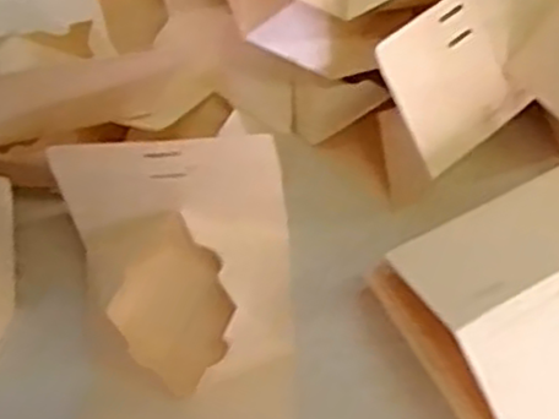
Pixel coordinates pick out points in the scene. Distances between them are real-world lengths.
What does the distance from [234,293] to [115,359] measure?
0.256 ft

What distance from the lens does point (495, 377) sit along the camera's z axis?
421 millimetres

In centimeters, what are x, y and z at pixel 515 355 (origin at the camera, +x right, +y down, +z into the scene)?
(11.6, 7.2, 42.4)

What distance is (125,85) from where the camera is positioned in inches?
21.64

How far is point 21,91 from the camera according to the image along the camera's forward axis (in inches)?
19.53

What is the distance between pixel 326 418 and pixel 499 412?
11.5 centimetres

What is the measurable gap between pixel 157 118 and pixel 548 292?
0.299 m

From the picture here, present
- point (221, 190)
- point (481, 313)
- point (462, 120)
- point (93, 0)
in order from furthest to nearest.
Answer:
1. point (93, 0)
2. point (462, 120)
3. point (221, 190)
4. point (481, 313)

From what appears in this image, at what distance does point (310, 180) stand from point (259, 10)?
0.429ft

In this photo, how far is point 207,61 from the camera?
0.619 meters

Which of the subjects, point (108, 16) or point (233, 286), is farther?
point (108, 16)

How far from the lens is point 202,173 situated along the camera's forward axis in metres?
0.494

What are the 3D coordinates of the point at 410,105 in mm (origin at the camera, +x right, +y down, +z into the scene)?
(79, -62, 515)

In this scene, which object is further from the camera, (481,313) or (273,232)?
(273,232)

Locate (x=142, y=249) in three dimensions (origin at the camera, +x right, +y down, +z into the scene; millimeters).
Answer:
(-80, 23, 523)

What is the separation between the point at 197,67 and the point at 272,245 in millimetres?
156

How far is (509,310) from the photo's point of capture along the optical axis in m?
0.428

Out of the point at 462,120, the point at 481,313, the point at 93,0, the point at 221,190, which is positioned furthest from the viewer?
the point at 93,0

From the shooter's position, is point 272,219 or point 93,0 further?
point 93,0

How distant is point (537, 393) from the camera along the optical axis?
16.72 inches

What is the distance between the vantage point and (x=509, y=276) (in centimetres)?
44.9

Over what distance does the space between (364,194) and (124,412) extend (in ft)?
0.744

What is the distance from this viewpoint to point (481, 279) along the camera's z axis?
0.449 m
